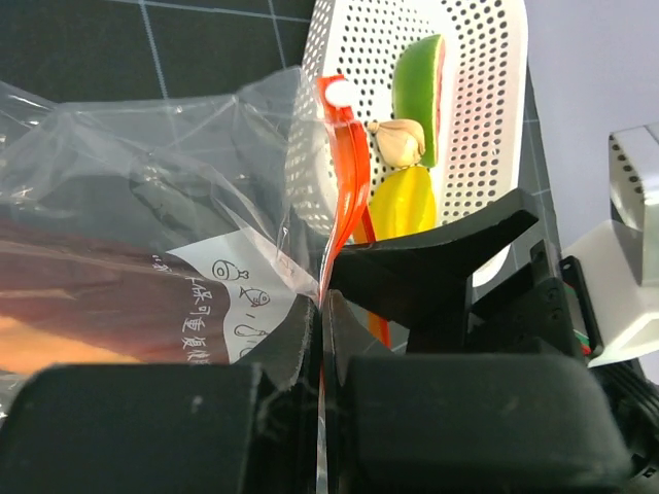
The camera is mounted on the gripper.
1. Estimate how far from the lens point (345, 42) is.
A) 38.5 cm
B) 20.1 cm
A
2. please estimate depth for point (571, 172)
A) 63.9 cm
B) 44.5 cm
A
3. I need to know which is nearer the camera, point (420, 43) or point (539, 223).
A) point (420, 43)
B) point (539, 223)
A
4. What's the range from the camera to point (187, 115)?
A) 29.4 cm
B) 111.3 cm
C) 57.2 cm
A
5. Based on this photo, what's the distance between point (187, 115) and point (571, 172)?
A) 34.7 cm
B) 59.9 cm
B
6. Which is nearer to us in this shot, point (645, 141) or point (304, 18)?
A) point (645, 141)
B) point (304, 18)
A
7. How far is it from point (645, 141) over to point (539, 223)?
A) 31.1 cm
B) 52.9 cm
B
